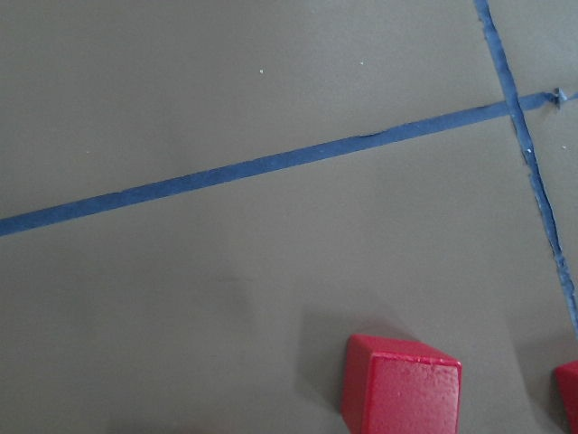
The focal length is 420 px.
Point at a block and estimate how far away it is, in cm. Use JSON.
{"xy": [402, 384], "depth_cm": 20.8}
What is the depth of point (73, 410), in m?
0.243
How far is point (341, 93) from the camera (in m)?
0.275
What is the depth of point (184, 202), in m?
0.260
